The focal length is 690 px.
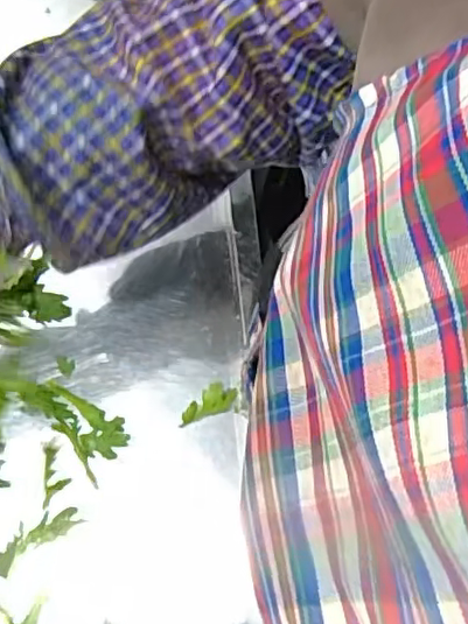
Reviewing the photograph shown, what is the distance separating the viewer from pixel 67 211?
325 millimetres

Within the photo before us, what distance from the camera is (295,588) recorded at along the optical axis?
248 mm

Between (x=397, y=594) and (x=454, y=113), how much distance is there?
135 millimetres

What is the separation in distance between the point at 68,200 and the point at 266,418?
14.2 cm

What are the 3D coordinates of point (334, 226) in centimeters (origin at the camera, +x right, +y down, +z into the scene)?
(3.3, -2.9, 22.6)

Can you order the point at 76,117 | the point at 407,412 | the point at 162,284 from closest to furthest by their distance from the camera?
1. the point at 407,412
2. the point at 76,117
3. the point at 162,284

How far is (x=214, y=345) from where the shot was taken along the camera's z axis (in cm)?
48.1

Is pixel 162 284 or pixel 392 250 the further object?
pixel 162 284

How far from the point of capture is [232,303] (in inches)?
19.22

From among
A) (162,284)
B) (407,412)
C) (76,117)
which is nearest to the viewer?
(407,412)

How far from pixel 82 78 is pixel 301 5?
4.07 inches

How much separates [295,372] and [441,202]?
0.333 ft

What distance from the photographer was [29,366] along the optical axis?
0.467 m

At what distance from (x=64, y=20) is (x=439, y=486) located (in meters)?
0.541

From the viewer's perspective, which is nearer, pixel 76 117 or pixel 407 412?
pixel 407 412

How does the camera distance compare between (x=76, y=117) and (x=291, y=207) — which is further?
(x=291, y=207)

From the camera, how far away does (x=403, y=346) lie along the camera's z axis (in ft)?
0.628

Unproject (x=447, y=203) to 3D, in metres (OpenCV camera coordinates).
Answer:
(0.055, -0.029, 0.181)

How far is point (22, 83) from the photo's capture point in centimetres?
32.4

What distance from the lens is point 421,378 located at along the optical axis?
184mm

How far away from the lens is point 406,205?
0.628 ft

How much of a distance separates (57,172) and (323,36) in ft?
0.442

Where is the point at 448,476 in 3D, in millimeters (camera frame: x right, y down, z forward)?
(50, 38, 169)
